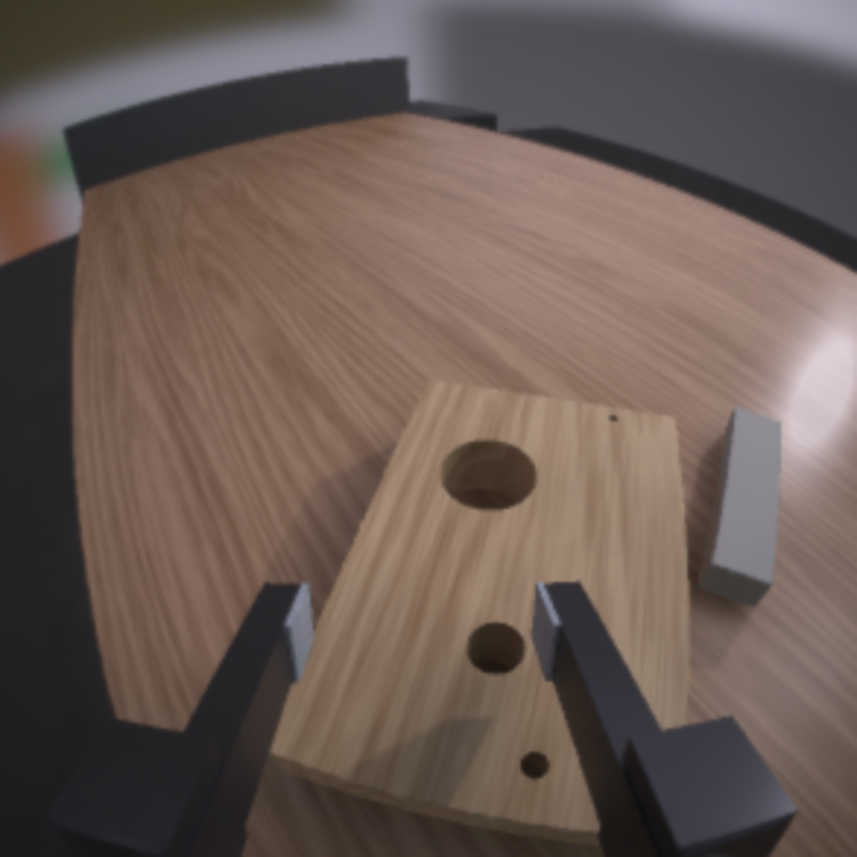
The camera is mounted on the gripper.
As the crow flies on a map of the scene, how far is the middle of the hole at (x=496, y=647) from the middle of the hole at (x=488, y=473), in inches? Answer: 3.0
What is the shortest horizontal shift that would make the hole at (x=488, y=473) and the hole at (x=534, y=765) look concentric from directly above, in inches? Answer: 4.5
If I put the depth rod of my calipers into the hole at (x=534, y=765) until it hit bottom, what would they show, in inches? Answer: 0.6
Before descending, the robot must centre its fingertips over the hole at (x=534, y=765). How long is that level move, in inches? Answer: 2.0
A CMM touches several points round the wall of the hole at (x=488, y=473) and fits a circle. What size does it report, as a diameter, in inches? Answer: 1.5
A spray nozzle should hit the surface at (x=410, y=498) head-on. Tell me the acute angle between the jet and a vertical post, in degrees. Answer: 0
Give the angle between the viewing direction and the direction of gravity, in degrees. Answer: 48
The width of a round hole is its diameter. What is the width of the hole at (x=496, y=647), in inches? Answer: 0.7
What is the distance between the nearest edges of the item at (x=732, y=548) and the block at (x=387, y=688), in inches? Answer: 0.6
